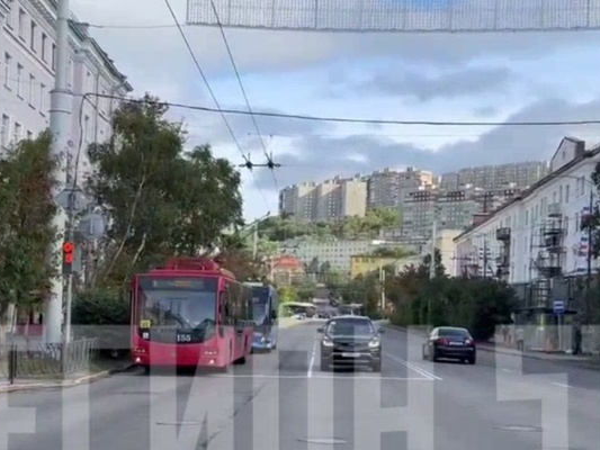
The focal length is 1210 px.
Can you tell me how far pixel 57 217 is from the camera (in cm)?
3241

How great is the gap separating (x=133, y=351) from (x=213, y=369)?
3.34m

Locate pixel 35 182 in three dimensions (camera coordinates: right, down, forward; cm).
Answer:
(-666, -106, 3050)

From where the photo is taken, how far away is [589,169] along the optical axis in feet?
261

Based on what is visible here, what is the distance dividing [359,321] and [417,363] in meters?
7.31

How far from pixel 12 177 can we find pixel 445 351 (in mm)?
20428

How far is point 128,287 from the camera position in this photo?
41.6 m

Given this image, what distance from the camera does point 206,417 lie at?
1883 centimetres

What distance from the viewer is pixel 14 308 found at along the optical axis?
32.9 m

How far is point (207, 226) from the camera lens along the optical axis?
1957 inches

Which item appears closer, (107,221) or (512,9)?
(512,9)

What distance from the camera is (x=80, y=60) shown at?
70016mm

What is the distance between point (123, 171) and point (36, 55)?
18278 mm

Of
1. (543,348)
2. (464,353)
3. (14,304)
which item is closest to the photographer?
(14,304)

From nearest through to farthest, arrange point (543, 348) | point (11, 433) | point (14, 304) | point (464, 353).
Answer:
point (11, 433)
point (14, 304)
point (464, 353)
point (543, 348)

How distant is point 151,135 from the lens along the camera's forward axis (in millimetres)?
47232

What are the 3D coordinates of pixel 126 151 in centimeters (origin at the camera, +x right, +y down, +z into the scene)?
(-677, -288, 4729)

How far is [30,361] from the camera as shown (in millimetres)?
28445

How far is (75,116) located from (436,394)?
43.3 m

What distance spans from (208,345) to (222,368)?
3.22 meters

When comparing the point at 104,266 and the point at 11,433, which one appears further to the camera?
the point at 104,266

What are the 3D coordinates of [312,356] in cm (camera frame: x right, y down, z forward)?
(48, 506, 4682)

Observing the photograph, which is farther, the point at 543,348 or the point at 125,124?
the point at 543,348
